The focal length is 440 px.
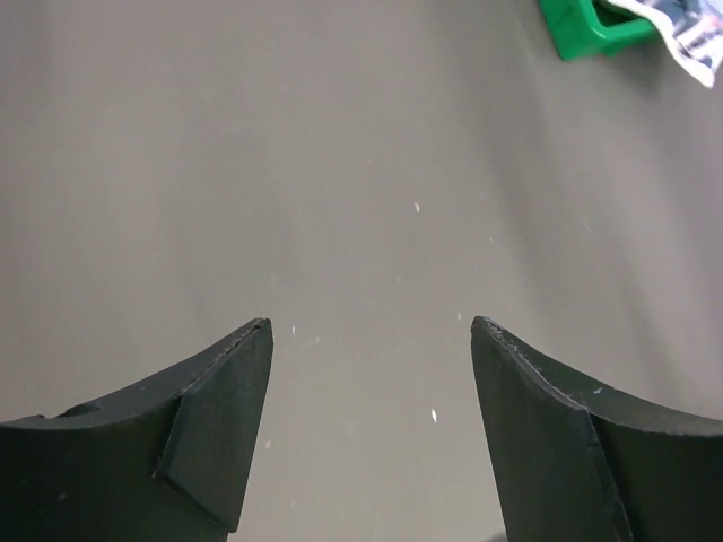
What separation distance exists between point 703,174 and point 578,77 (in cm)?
18.2

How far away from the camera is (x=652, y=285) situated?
455mm

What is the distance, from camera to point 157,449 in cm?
7.2

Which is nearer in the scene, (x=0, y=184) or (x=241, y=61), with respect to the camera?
(x=0, y=184)

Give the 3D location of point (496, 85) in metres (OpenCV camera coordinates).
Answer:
(0.130, -0.188, 0.442)

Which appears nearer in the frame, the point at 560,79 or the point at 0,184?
the point at 0,184

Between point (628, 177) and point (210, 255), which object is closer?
point (210, 255)

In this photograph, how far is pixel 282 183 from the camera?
381 millimetres

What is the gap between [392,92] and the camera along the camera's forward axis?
16.34 inches

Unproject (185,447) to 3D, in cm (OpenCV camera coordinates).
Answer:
(-3.4, 3.3, 8.2)

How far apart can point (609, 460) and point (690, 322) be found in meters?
0.50

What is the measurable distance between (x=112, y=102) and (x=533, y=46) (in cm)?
40.8

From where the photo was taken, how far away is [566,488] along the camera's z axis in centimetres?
7.6

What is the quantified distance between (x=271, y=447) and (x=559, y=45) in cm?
47.9

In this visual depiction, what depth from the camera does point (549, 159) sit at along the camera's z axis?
1.460ft

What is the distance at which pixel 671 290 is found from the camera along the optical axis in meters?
0.46

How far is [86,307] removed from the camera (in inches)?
13.17

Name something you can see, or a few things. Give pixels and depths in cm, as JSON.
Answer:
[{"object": "bare table", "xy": [371, 328], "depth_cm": 38.2}]
